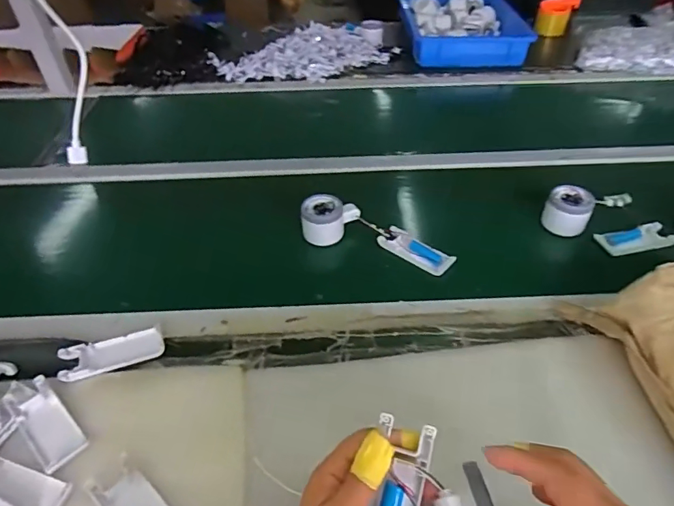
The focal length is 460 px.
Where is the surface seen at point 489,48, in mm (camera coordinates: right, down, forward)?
(360, -483, 1082)

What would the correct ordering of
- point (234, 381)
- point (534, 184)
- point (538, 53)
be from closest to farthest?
point (234, 381) < point (534, 184) < point (538, 53)

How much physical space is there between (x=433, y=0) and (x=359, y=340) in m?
1.116

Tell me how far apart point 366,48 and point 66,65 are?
70.8 centimetres

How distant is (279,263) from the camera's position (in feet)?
2.827

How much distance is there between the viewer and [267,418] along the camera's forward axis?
451 mm

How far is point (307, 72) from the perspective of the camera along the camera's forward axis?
41.46 inches

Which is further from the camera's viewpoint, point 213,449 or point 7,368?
point 7,368

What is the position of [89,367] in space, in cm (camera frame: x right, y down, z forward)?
(-26.3, 12.2, 48.7)

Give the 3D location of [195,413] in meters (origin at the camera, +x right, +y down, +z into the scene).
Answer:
(-0.138, 0.157, 0.447)

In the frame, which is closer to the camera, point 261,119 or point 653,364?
point 653,364

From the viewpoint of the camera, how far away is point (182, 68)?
1.101 meters

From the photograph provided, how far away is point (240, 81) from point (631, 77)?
901 millimetres

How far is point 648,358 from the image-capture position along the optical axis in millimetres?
432

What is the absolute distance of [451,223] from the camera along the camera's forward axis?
882mm

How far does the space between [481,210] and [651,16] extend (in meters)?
0.874

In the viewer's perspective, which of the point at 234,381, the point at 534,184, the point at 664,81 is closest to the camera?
the point at 234,381

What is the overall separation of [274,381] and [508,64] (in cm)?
99.6

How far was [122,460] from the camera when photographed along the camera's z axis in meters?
0.405

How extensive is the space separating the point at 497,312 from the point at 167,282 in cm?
50.4

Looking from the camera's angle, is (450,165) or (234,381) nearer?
(234,381)

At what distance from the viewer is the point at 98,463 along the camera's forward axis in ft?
1.331

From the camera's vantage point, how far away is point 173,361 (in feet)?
1.669
